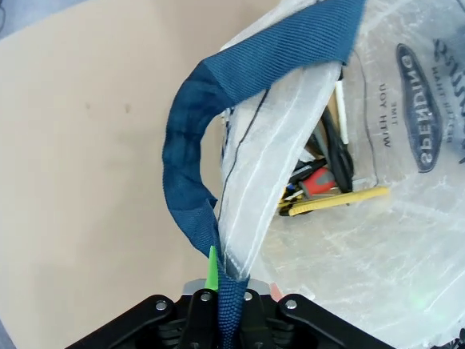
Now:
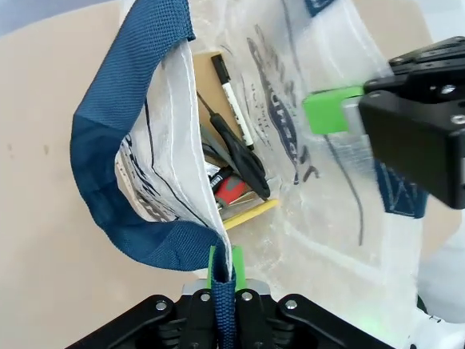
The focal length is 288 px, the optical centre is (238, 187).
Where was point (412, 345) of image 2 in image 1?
[462, 329]
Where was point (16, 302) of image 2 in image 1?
[81, 251]
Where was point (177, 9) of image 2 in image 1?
moved
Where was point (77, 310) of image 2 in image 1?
[146, 260]
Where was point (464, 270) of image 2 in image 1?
out of view
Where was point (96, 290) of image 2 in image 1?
[168, 240]
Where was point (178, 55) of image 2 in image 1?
moved
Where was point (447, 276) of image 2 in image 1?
out of view
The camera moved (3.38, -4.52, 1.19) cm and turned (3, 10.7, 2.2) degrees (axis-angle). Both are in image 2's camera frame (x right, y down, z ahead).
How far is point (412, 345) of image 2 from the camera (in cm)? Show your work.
Match in image 1: (462, 329)
Lens distortion: too large to triangulate
Estimated depth ~ 59.0 cm
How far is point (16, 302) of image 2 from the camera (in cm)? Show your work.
Match in image 1: (81, 251)
Lens distortion: too large to triangulate
Estimated depth ~ 31.6 cm
